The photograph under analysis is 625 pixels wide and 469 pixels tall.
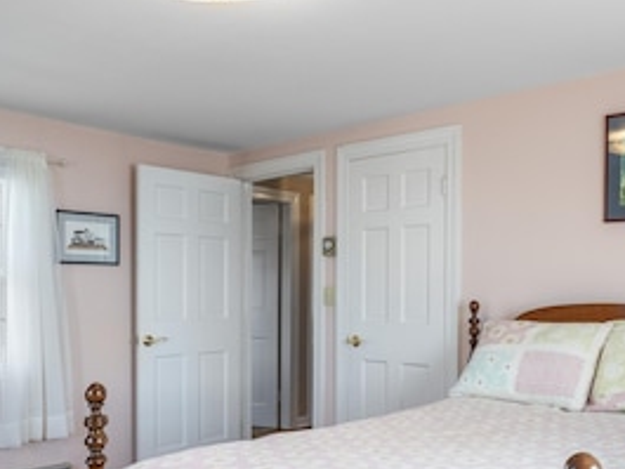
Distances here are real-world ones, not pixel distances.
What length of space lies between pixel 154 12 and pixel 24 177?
1768 mm

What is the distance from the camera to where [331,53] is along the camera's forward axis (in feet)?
9.96

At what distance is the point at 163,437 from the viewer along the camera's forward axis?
446cm

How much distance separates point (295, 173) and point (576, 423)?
284 centimetres

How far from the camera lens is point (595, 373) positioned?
8.66 feet

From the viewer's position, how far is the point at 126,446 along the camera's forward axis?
4.44 metres

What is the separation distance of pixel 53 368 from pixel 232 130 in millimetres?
1794

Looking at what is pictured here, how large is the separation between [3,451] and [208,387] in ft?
4.19

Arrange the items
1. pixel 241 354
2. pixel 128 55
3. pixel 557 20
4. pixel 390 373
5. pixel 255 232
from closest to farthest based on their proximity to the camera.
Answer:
pixel 557 20 → pixel 128 55 → pixel 390 373 → pixel 241 354 → pixel 255 232

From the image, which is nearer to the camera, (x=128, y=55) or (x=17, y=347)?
(x=128, y=55)

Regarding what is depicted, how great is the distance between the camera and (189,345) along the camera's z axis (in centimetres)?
465

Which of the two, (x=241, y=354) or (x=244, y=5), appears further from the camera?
(x=241, y=354)

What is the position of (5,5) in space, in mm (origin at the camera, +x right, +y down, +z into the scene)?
(-1080, -811, 2725)

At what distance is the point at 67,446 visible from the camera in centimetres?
421

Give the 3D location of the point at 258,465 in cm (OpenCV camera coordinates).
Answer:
(-14, 62, 179)

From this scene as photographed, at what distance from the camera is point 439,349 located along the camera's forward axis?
365 centimetres

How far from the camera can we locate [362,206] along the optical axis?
13.6 feet

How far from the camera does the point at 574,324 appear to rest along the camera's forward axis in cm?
290

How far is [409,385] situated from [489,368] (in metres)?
0.94

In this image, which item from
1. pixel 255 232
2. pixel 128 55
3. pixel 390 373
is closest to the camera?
pixel 128 55

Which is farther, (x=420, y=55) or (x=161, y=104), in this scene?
(x=161, y=104)

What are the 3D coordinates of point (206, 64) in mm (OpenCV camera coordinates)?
(-458, -763, 3291)

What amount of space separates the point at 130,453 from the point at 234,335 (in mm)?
1036
